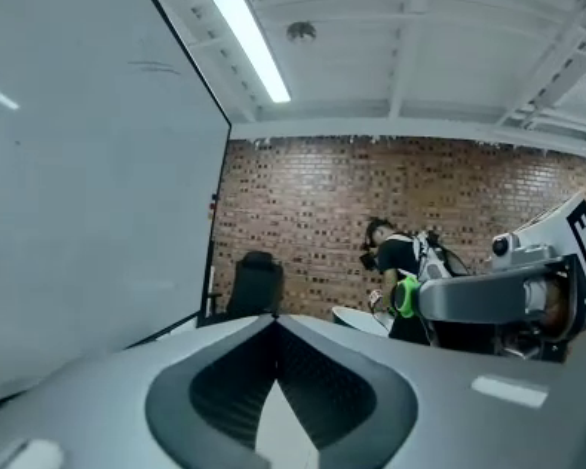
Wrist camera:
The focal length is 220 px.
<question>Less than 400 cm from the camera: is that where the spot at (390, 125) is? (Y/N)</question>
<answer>Y</answer>
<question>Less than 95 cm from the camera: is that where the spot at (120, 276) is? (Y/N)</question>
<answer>Y</answer>
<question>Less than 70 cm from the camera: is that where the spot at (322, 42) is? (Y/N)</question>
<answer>N</answer>
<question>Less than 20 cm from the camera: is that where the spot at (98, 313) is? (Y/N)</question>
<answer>N</answer>
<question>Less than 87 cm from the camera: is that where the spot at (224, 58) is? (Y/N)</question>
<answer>N</answer>
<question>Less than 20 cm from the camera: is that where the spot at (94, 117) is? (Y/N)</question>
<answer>N</answer>
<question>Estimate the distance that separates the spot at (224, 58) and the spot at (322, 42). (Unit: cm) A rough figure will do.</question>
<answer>99 cm</answer>
